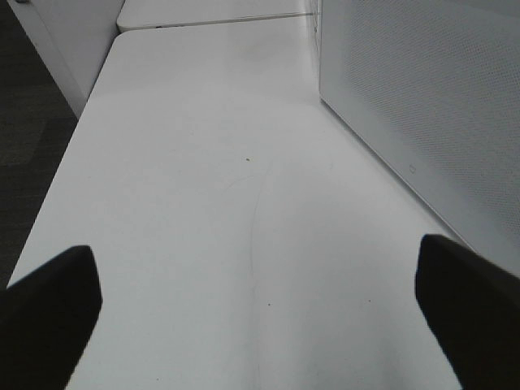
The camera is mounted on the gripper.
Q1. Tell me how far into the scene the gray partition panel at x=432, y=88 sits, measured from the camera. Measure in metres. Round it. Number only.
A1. 0.34

